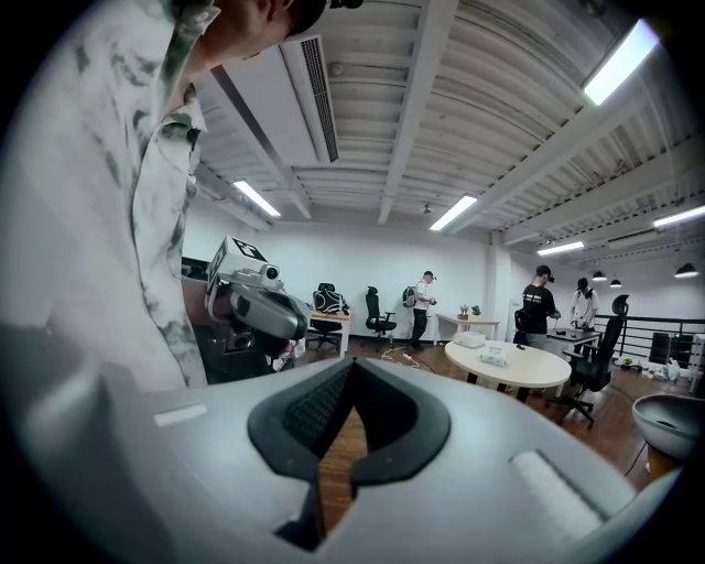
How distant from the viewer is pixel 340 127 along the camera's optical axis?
1530 mm

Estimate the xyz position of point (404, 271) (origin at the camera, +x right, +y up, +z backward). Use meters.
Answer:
(1.146, 0.166, -3.676)

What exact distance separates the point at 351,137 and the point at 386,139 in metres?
0.417

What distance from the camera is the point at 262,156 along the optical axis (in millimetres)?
1693

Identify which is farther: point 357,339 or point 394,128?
point 357,339

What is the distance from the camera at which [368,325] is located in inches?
128.07

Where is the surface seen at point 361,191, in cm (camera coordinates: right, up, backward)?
(14.3, 164.8, -291.0)

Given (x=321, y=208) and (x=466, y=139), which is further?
(x=321, y=208)

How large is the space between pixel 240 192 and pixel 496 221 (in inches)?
216.90

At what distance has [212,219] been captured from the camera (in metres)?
2.821

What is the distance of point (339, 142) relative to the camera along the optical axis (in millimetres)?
1775

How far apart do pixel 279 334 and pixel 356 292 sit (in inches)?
140.64

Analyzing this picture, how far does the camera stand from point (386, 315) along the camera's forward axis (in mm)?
3591

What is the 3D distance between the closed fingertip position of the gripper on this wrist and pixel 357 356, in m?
2.864

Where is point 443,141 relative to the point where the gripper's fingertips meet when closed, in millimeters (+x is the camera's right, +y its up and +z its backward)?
(1077, 1704, -1409)

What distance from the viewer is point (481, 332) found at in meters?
3.512

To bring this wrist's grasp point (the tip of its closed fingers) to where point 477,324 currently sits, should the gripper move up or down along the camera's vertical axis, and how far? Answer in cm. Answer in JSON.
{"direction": "down", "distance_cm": 76.1}

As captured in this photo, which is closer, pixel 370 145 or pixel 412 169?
pixel 370 145

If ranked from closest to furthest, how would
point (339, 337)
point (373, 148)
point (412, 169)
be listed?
1. point (373, 148)
2. point (412, 169)
3. point (339, 337)

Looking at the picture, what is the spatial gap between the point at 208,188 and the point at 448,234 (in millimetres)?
5002

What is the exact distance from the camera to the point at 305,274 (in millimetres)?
3755

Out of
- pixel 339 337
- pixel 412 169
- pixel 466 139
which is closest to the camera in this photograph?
pixel 466 139

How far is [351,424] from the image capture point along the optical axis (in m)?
1.189

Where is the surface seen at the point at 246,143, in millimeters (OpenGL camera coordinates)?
(-1515, 1897, -1699)

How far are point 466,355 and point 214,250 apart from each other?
4.563 m

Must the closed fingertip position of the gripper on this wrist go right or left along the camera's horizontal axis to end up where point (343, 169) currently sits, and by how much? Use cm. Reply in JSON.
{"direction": "left", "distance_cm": 16.7}

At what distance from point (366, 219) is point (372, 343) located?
107.98 inches
